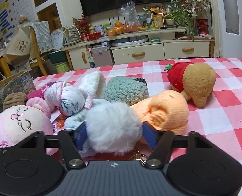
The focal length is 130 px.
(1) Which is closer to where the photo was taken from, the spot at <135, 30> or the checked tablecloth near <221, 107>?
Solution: the checked tablecloth near <221, 107>
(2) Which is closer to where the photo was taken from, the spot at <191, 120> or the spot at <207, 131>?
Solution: the spot at <207, 131>
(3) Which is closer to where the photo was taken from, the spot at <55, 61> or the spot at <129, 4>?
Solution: the spot at <129, 4>
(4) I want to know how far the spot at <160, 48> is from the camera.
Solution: around 1.241 m
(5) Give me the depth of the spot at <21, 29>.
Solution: around 1.096 m
